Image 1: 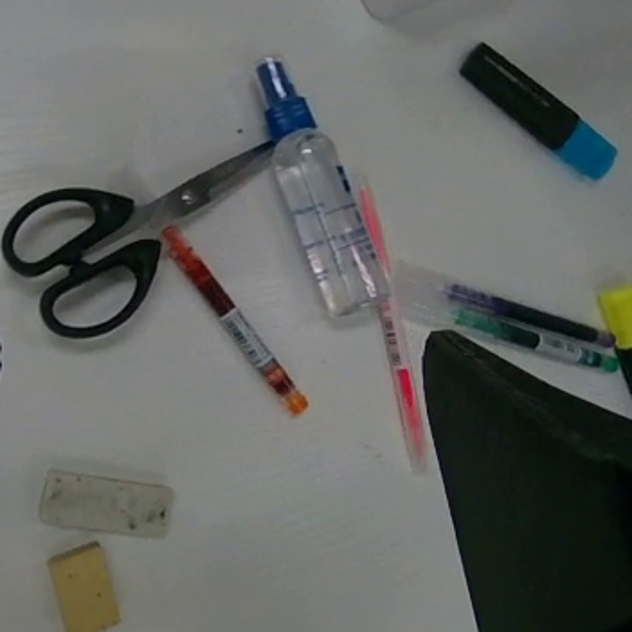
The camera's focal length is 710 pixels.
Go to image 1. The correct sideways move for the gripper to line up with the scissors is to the left.
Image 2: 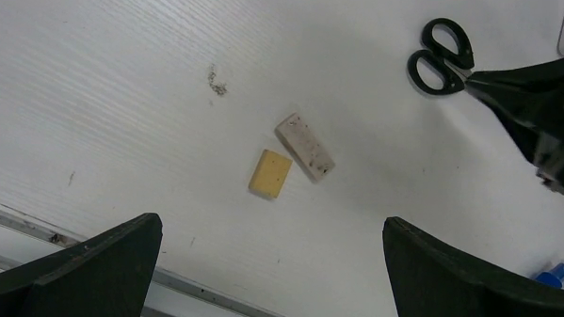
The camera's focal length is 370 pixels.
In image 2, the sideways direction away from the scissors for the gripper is left.
